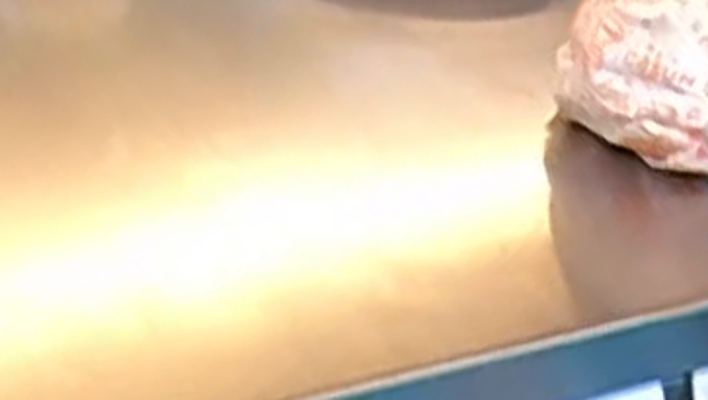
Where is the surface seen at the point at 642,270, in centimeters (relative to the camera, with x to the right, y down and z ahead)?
(11.2, 2.7, 50.2)

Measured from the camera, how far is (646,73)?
0.470 meters

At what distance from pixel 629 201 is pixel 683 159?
3.1cm

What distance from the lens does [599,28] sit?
486 millimetres

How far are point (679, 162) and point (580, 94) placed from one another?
4.6 cm

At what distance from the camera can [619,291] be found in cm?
51.3

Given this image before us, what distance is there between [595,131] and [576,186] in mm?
26

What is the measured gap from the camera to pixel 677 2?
474 millimetres

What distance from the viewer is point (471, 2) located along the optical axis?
0.724 meters

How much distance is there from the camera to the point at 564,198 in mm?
523

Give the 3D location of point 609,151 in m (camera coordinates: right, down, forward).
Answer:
(0.100, -0.019, 0.504)

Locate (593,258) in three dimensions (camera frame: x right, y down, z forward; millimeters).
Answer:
(96, 23, 518)

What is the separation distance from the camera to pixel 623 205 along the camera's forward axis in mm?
499

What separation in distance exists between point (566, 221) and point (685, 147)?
7.2cm

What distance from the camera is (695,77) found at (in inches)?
18.21

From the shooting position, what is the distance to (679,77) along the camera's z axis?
0.464 m
